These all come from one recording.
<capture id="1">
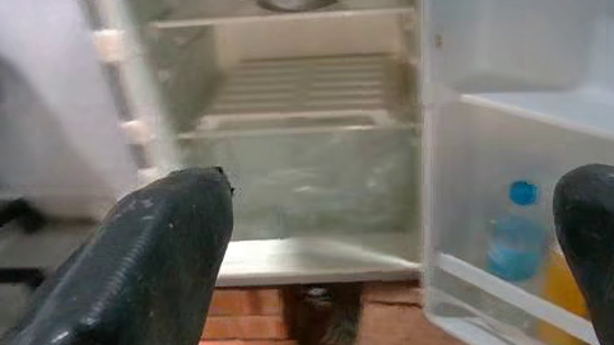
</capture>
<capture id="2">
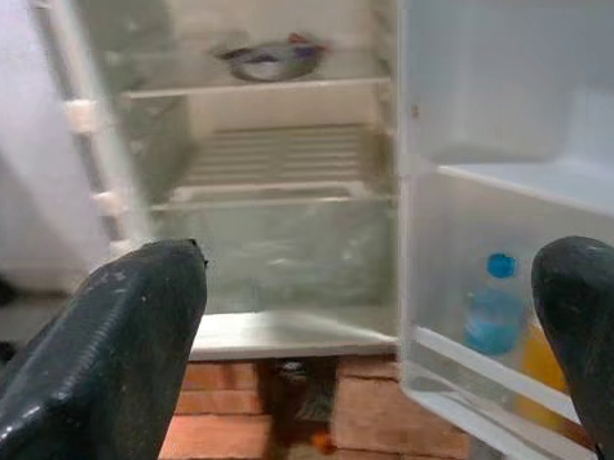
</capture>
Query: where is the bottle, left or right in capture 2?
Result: Right
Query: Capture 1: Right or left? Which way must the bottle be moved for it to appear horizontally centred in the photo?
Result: Left
